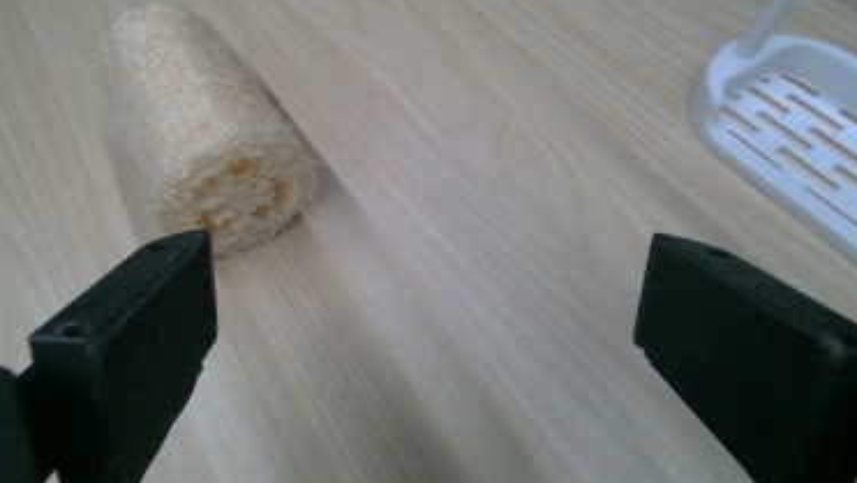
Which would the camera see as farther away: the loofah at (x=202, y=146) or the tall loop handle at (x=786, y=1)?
The tall loop handle
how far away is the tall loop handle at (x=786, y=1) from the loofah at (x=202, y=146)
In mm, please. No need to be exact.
198 millimetres
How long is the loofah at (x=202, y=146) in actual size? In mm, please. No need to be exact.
87 millimetres
